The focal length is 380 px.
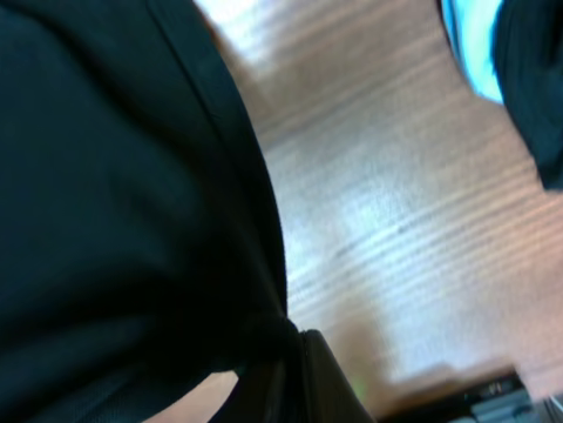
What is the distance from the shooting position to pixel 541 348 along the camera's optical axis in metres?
0.32

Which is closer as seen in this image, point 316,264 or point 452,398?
point 316,264

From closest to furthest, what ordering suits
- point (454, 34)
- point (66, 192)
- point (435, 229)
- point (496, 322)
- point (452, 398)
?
point (454, 34)
point (66, 192)
point (435, 229)
point (496, 322)
point (452, 398)

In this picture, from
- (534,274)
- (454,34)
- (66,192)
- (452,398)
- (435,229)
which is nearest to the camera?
(454,34)

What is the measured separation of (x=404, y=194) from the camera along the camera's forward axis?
248mm

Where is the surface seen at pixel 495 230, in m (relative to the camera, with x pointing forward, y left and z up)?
(0.263, -0.151, -0.014)

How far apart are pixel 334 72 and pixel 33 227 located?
0.704 ft

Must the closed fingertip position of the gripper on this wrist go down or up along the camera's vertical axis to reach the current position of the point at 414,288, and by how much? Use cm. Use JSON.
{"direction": "down", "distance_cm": 2.4}

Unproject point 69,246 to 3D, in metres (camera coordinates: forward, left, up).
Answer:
(0.256, 0.140, -0.023)

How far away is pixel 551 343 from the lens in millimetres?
321

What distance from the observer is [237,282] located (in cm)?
25.9

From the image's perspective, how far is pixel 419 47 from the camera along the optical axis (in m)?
0.20

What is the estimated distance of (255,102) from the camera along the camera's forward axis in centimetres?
21.9

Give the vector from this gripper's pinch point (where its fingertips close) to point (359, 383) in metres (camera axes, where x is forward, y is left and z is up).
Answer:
(0.247, -0.068, -0.121)

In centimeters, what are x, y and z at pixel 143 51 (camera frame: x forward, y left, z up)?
(20.5, 7.4, 8.6)

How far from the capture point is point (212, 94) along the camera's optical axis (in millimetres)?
216

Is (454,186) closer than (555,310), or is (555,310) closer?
(454,186)

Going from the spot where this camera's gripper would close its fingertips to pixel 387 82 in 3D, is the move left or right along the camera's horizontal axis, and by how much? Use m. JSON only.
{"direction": "right", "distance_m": 0.058}

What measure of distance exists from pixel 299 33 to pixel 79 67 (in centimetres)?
12.2

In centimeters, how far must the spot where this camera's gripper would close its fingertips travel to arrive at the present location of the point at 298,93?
15.8

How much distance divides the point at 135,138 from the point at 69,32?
63mm

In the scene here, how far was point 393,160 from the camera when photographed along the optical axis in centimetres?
23.6

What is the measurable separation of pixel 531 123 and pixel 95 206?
27.1 cm

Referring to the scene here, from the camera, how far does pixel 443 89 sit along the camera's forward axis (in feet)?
0.70

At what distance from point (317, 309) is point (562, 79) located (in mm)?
215

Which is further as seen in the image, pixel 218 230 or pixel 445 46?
pixel 218 230

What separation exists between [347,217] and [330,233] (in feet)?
0.05
